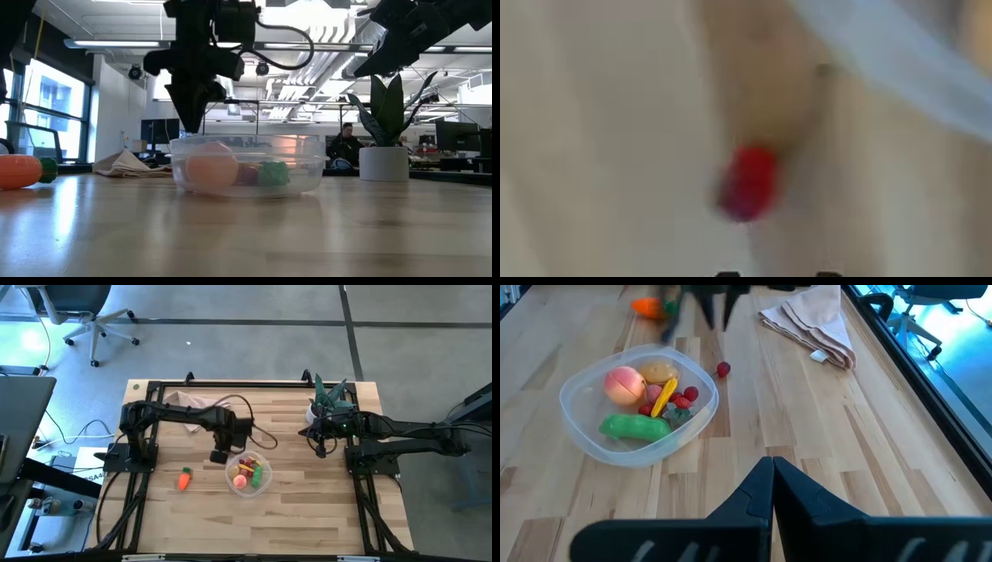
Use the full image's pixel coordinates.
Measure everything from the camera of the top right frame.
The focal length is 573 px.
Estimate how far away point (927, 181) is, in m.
0.187
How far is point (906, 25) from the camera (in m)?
0.169
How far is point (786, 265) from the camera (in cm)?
19.7
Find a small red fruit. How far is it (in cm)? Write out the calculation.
Location: (746, 182)
Edges: (737, 221), (762, 146)
Span in pixels = sqrt((762 - 737)^2 + (221 - 146)^2) = 79 px
True span ≈ 2.5 cm
Depth = focal length * true span / span in pixels = 573 * 2.5 / 79 = 18.1 cm
